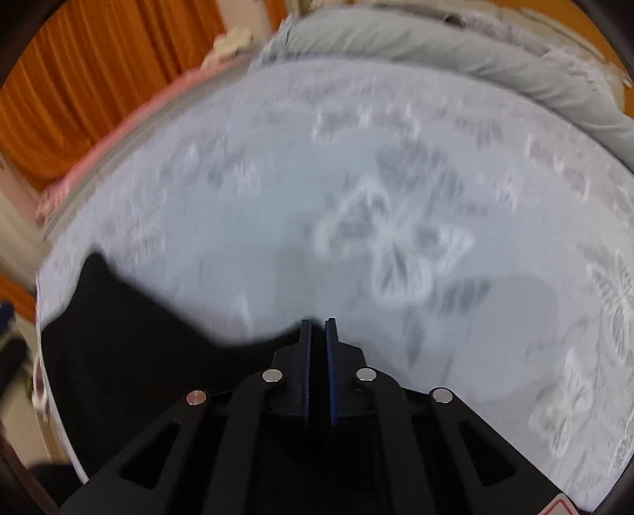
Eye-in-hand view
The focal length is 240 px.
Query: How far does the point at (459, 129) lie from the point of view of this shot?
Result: 252 millimeters.
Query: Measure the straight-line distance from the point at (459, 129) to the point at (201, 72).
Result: 1926 millimeters.
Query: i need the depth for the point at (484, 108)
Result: 290 millimeters.
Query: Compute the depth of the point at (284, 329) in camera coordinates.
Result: 156 millimeters.
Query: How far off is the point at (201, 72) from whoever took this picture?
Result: 1243 millimeters.
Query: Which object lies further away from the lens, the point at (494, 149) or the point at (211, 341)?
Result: The point at (494, 149).
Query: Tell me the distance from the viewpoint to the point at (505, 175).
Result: 196 millimeters.
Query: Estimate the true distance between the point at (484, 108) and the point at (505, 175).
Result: 220 millimeters.
